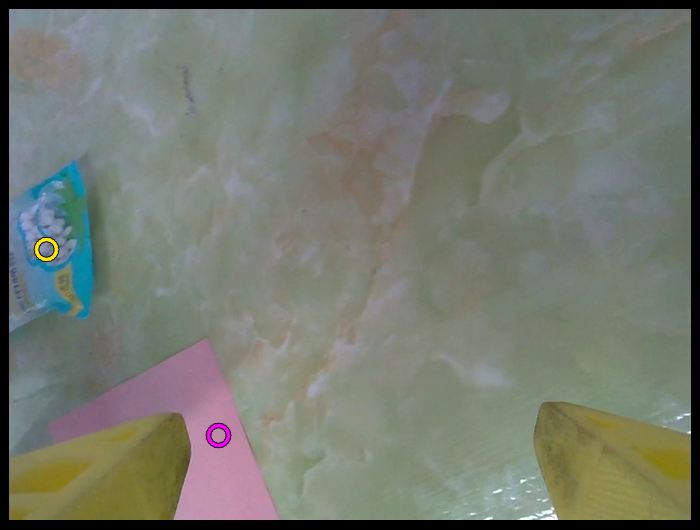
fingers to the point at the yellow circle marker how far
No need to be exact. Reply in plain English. The distance separating the point at the yellow circle marker from the fingertips is 0.25 m.
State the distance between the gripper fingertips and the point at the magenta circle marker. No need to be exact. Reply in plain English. The point at the magenta circle marker is located 0.16 m from the end effector's fingertips.
